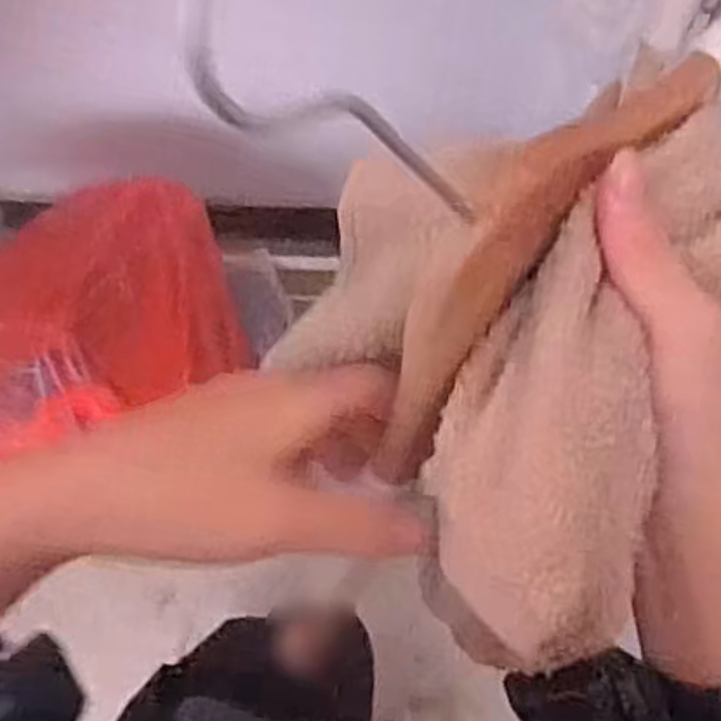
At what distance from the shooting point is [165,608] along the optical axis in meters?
1.393

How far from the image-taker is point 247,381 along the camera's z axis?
1.054ft

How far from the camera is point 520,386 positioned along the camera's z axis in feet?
0.955

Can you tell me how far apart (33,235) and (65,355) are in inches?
5.50

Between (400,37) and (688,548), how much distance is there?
76.8 cm

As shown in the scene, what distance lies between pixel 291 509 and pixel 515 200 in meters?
0.114

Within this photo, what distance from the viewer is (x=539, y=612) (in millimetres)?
280

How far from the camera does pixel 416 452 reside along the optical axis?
32.4 centimetres

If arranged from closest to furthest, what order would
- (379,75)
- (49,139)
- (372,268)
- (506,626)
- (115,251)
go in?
1. (506,626)
2. (372,268)
3. (379,75)
4. (115,251)
5. (49,139)

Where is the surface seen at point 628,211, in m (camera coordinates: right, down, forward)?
(0.078, -0.044, 0.285)

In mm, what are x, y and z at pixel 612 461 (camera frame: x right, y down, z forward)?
(72, 29, 276)

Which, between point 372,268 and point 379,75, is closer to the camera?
point 372,268

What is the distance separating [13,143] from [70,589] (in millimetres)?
592

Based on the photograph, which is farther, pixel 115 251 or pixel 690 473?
pixel 115 251

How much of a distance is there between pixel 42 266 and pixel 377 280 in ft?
2.729

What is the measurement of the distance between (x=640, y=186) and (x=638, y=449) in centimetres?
8.0

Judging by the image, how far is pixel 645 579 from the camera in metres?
0.315

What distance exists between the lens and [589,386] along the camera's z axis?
0.276 m

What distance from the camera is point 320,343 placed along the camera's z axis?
35.0 cm

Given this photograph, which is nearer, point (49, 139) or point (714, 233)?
point (714, 233)

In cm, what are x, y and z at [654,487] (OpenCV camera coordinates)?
(8.7, 3.8, 28.7)

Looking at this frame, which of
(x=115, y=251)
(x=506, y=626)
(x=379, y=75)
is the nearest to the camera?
(x=506, y=626)

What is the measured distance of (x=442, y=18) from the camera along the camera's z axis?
94.3cm
